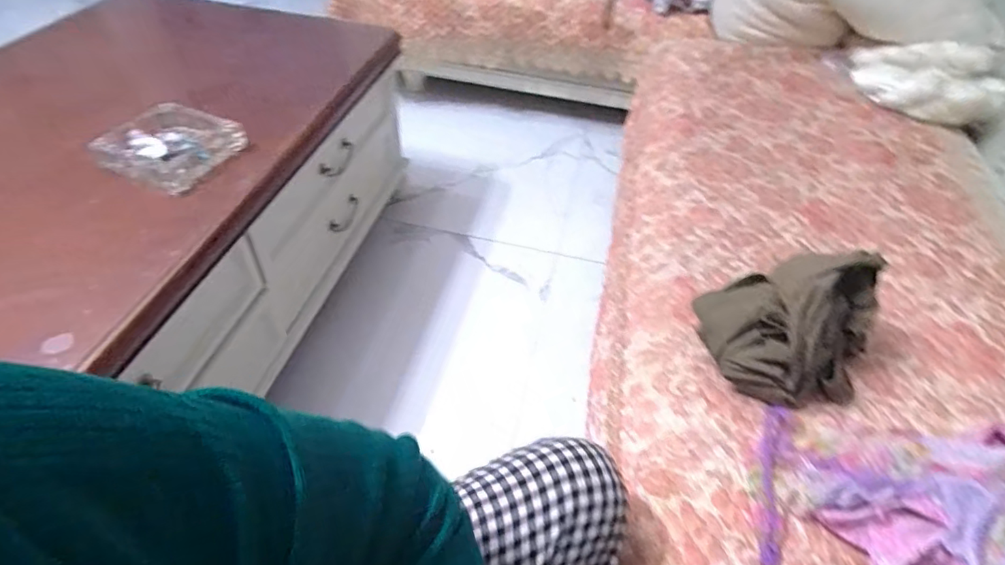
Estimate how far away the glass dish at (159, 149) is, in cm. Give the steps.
Edges: (87, 147), (249, 142)
True size ≈ 24.5 cm
Size in the image = √((249 - 87)² + (147 - 142)²) = 162 px
Focal length ≈ 530 px
Distance from the camera = focal length × true size / size in the image = 530 × 24.5 / 162 = 80.2 cm
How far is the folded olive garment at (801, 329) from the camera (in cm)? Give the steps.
Edges: (691, 307), (877, 307)
True size ≈ 21.8 cm
Size in the image = 877 - 691 = 186 px
Distance from the camera = focal length × true size / size in the image = 530 × 21.8 / 186 = 62.1 cm
